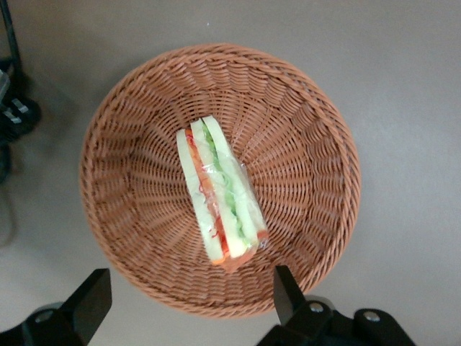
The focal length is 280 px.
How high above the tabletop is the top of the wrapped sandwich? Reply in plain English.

The top of the wrapped sandwich is 135 millimeters above the tabletop.

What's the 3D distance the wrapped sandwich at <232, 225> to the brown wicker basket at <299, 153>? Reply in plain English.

The real-world distance between the wrapped sandwich at <232, 225> and the brown wicker basket at <299, 153> is approximately 132 millimeters.

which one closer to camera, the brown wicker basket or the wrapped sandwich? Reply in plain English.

In the depth comparison of the brown wicker basket and the wrapped sandwich, the closer one is the wrapped sandwich.

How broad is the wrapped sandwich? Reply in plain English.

A gripper closing on the wrapped sandwich needs an opening of about 54 millimeters.

